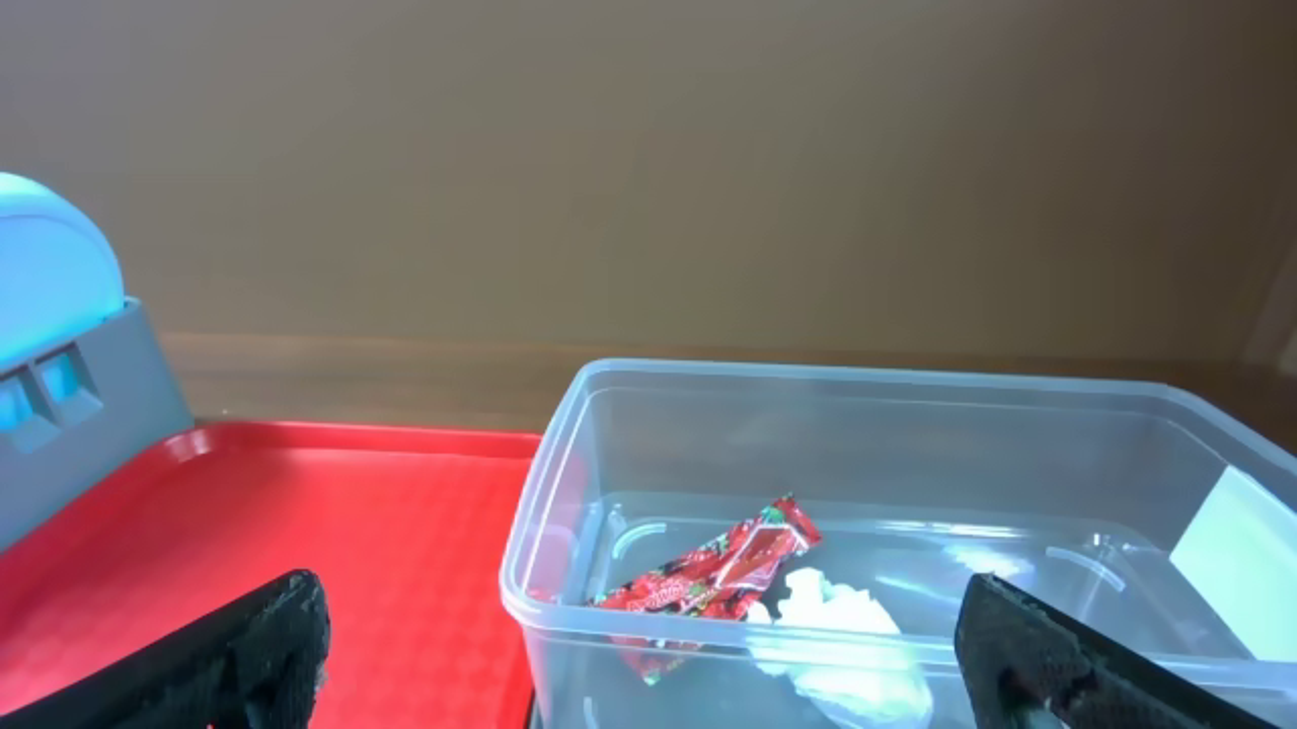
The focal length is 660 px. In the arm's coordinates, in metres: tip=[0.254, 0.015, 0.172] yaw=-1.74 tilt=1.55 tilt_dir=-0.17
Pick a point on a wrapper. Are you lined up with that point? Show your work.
Wrapper: pixel (720, 568)
Spot straight below the gripper: below the picture
Offset right in the picture: about 0.040 m
Offset up in the picture: about 0.182 m
Picture right, in the arm's axes = (cos(yaw), sin(yaw)) = (cos(-1.74), sin(-1.74)) = (-0.168, -0.986)
Picture up, in the arm's axes = (-sin(yaw), cos(yaw)) = (0.986, -0.168)
Move = offset right * picture right + offset up * picture up = 0.040 * (-0.168, -0.986) + 0.182 * (0.986, -0.168) = (0.173, -0.070) m
New position = tip + move = (0.254, 0.015) + (0.173, -0.070) = (0.427, -0.055) m
Distance to move = sqrt(0.173^2 + (-0.070)^2) = 0.187 m
Lined up (within 0.02 m)? 0.187 >= 0.02, so no
